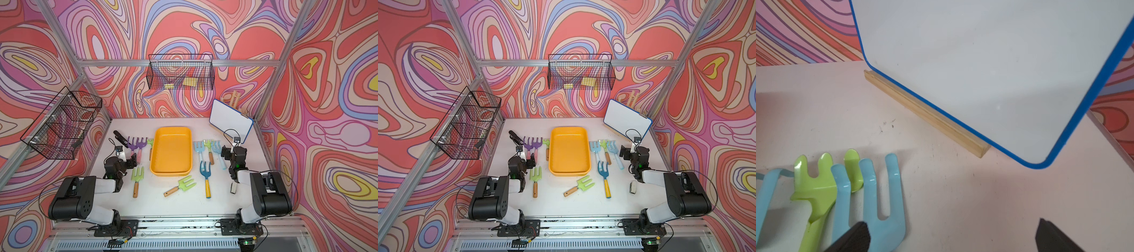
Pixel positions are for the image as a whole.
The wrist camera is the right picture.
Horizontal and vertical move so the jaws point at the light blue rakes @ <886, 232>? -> left: 6.5 centimeters and down: 6.8 centimeters
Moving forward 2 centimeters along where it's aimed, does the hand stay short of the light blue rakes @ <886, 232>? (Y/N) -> Y
